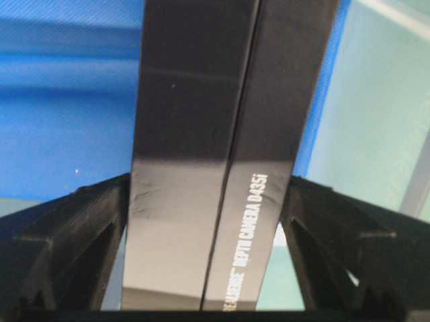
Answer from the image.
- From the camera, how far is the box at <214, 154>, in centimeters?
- 13.6 centimeters
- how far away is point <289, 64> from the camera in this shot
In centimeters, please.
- 12.7 centimeters
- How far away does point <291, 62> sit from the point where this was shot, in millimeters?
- 126 millimeters
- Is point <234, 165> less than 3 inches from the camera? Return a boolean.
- False
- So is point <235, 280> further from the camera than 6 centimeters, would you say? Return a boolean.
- True
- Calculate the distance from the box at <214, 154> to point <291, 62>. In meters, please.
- 0.036 meters
